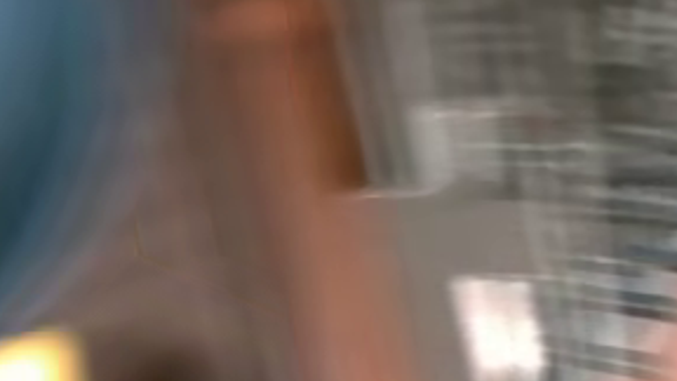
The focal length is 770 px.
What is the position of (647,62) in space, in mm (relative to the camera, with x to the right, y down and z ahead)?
(195, -81, 465)

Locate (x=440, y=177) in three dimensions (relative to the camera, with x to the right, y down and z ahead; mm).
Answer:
(41, -5, 301)

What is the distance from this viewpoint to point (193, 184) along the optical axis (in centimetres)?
27.5

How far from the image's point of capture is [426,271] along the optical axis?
326 millimetres

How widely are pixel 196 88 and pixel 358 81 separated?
0.252ft

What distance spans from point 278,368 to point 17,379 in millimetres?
99

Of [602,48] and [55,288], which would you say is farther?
[602,48]

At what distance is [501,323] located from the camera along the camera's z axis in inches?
12.17

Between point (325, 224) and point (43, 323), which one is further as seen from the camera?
point (325, 224)

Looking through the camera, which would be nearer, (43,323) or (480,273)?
(43,323)

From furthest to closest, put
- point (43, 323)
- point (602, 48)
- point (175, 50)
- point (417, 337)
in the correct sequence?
point (602, 48), point (417, 337), point (175, 50), point (43, 323)

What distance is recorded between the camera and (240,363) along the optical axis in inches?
11.37

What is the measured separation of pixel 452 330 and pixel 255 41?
0.478ft

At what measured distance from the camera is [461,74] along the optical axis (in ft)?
0.93

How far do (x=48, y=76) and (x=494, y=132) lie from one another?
0.15m

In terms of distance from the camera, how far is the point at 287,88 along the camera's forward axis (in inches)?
11.86

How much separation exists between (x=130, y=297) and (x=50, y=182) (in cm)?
6.7

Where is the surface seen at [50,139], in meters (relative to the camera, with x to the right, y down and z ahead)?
(-0.073, -0.013, 0.210)

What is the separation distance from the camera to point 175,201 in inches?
10.63

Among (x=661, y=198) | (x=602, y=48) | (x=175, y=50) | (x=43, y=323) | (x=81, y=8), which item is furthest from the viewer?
(x=661, y=198)

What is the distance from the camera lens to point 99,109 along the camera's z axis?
208mm

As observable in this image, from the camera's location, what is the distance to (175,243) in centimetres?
27.0

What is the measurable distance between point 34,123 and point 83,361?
80mm
